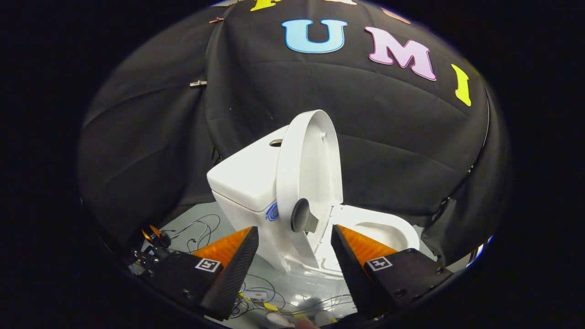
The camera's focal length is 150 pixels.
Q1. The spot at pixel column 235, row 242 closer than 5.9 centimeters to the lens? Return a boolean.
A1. false

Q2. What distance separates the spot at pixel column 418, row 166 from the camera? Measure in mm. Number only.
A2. 662

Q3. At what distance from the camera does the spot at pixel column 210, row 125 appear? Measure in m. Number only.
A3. 0.867

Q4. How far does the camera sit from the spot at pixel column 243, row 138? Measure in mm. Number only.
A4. 1054

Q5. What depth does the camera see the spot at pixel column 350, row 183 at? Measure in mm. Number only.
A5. 902

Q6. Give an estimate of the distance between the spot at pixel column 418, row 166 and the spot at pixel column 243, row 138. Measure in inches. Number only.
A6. 48.6

